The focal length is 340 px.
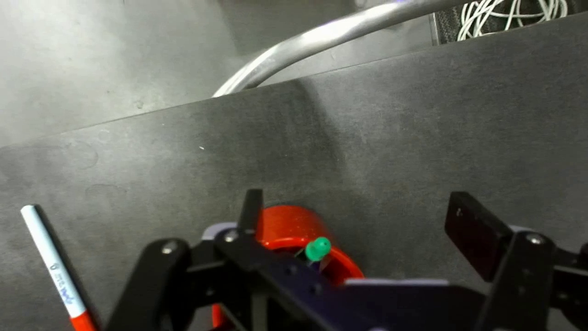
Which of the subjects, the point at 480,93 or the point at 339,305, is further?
the point at 480,93

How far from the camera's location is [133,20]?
102.4 centimetres

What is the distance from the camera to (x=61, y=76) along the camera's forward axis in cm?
104.2

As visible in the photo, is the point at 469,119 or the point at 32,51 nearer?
the point at 469,119

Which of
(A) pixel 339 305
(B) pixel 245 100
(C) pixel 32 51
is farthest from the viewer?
(C) pixel 32 51

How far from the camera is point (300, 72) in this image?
108.5cm

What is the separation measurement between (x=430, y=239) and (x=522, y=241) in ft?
0.569

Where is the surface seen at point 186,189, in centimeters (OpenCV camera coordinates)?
(-8.3, 1.8, 26.0)

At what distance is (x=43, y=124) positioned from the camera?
1068 mm

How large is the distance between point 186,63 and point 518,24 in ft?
3.497

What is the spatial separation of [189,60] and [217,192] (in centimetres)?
91.0

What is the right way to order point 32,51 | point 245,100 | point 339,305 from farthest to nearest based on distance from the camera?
point 32,51 → point 245,100 → point 339,305

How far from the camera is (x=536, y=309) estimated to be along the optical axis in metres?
0.076

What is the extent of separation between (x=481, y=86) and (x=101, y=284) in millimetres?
336

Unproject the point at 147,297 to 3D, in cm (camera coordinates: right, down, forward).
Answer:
(-3.7, 3.3, 8.5)

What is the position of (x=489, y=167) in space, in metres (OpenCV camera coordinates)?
(0.157, 0.002, 0.270)

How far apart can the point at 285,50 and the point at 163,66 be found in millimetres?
854

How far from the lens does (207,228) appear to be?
0.266 m

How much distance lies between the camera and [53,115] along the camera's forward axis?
1.064 meters

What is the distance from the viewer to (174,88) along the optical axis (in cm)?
107.2

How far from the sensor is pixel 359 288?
0.285 ft

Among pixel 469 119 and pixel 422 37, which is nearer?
pixel 469 119

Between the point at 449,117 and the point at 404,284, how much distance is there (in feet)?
0.662
